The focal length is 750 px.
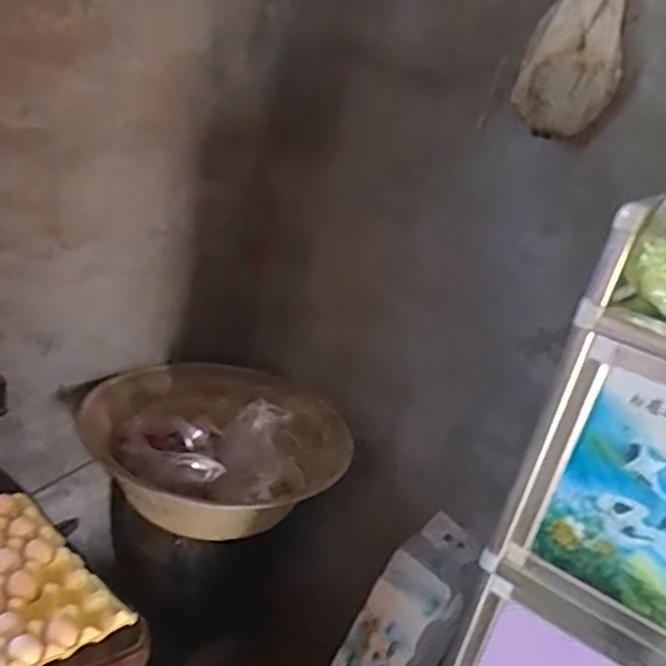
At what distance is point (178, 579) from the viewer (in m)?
1.682

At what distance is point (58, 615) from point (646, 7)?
1203mm

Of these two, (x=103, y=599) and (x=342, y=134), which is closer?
(x=103, y=599)

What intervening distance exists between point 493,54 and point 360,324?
2.160 ft

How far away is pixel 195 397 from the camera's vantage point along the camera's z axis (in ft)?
5.894

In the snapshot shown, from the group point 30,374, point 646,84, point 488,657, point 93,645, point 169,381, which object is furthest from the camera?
point 169,381

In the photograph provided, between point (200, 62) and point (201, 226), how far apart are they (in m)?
0.324

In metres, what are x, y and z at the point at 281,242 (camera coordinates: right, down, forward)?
(-0.127, -0.200, 1.803)

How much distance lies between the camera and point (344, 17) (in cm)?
161.0

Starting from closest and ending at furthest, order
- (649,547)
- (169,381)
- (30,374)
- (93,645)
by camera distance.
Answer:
(649,547), (93,645), (30,374), (169,381)

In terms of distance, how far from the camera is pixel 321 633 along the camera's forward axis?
5.997ft

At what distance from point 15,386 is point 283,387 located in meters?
0.639

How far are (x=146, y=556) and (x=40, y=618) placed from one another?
2.771 ft

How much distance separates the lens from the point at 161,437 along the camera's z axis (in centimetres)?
161.7

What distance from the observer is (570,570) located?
0.818 metres

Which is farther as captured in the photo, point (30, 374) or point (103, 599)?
point (30, 374)

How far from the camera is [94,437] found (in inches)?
64.27

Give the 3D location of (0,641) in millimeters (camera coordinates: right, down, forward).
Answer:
(-403, 370, 818)

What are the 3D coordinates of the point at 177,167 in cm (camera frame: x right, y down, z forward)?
(-33.6, -34.0, 164.0)

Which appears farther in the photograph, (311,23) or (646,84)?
(311,23)

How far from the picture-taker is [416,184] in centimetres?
166.0

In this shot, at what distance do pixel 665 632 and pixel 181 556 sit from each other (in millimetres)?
1169

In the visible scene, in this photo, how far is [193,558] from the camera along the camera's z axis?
5.516ft
